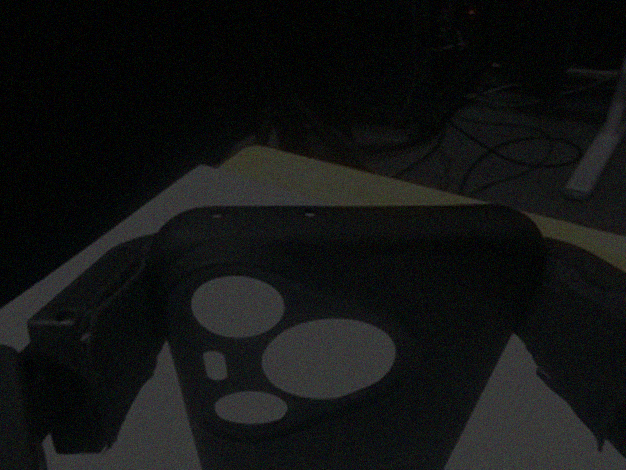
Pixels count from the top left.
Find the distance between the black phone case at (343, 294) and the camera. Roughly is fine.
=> Close to 3 inches.
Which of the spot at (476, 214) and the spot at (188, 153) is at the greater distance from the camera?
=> The spot at (188, 153) is farther.
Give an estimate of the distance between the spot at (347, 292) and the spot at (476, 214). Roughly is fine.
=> Around 1 inch, point to point.
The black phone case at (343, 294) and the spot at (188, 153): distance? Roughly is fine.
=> Roughly 55 inches.
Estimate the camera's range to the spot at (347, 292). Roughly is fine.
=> Close to 3 inches.
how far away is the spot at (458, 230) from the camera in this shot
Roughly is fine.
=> That's 3 inches.
